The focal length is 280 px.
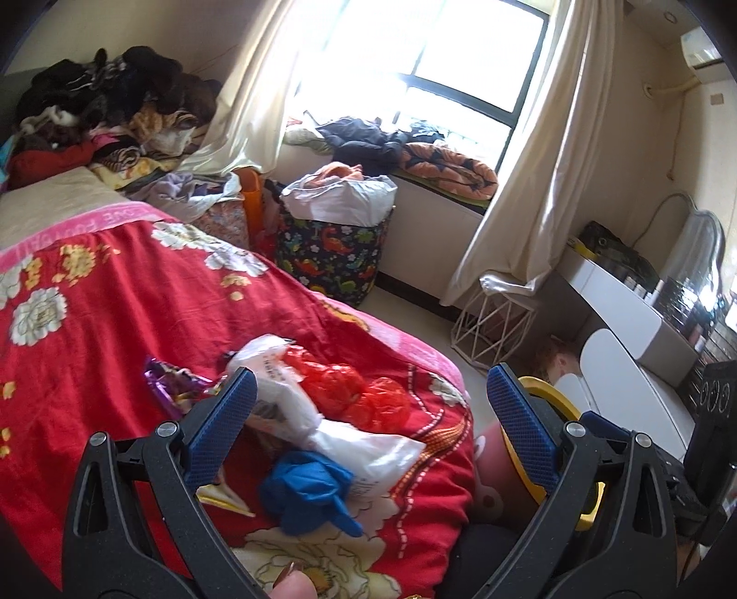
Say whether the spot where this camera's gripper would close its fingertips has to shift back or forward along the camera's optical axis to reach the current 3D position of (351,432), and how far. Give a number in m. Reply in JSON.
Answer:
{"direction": "forward", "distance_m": 0.066}

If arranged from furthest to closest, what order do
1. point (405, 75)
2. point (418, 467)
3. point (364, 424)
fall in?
point (405, 75) > point (418, 467) > point (364, 424)

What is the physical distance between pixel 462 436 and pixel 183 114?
180.4cm

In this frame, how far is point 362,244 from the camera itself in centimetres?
122.2

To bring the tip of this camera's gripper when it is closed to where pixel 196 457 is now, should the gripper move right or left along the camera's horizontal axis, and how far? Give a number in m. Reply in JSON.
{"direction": "left", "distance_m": 0.049}

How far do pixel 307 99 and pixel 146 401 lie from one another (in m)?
2.336

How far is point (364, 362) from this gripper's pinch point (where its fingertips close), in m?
0.234

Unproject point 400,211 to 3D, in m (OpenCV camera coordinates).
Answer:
(0.180, -0.446, 1.505)

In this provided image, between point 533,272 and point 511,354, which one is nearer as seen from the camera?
point 533,272

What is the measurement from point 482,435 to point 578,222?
143.2 cm

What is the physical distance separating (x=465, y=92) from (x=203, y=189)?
1.965m

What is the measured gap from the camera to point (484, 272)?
133.3 centimetres

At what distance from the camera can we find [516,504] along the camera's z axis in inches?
9.20

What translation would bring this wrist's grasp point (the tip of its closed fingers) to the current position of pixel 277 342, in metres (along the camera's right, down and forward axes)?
(-0.067, 0.002, 0.072)

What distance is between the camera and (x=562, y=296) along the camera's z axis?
1.330 meters

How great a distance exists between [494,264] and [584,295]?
19.99 inches

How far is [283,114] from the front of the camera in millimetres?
1384

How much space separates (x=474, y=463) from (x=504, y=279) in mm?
1101

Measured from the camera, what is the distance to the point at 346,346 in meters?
0.362

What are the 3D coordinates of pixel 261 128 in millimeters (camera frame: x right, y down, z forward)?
(-647, -997, 1426)

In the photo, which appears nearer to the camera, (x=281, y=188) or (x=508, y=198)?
(x=508, y=198)

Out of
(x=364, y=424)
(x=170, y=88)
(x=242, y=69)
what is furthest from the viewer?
(x=242, y=69)

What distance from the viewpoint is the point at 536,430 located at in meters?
0.070

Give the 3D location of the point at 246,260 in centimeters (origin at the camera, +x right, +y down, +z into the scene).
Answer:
(-20.7, -5.6, 44.9)

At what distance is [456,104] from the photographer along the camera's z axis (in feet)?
5.833

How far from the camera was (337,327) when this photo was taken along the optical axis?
14.61 inches

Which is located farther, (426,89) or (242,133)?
(426,89)
